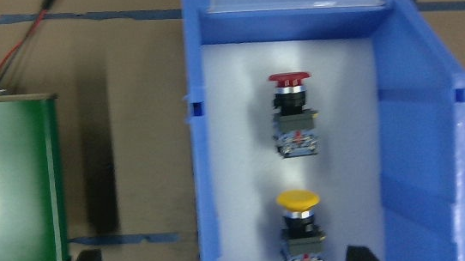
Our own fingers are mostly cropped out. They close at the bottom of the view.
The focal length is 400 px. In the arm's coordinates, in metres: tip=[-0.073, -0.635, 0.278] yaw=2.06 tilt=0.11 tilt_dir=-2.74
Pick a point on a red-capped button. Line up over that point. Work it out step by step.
Red-capped button: at (293, 113)
Going straight down, the gripper lands at: (206, 185)
Offset right in the image ≈ 0.087 m
Offset up in the image ≈ 0.055 m
Image right, in the arm's axes = (cos(yaw), sin(yaw)) = (cos(2.06), sin(2.06)) = (-0.470, 0.883)
Image up, in the arm's axes = (-sin(yaw), cos(yaw)) = (-0.883, -0.470)
Move = offset right × image right + offset up × image up = 0.087 × (-0.470, 0.883) + 0.055 × (-0.883, -0.470) = (-0.089, 0.051) m
Goal = tip + move = (-0.073, -0.635) + (-0.089, 0.051) = (-0.162, -0.584) m
Distance to move = √((-0.089)² + 0.051²) = 0.103 m
Lined up to begin with (within 0.02 m)? 0.103 ≥ 0.02, so no
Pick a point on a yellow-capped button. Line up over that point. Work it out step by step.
Yellow-capped button: at (298, 230)
Going straight down, the gripper lands at: (206, 185)
Offset right in the image ≈ 0.090 m
Offset up in the image ≈ -0.058 m
Image right, in the arm's axes = (cos(yaw), sin(yaw)) = (cos(2.06), sin(2.06)) = (-0.470, 0.883)
Image up, in the arm's axes = (-sin(yaw), cos(yaw)) = (-0.883, -0.470)
Move = offset right × image right + offset up × image up = 0.090 × (-0.470, 0.883) + (-0.058) × (-0.883, -0.470) = (0.009, 0.107) m
Goal = tip + move = (-0.073, -0.635) + (0.009, 0.107) = (-0.064, -0.528) m
Distance to move = √(0.009² + 0.107²) = 0.107 m
Lined up to begin with (within 0.02 m)? 0.107 ≥ 0.02, so no
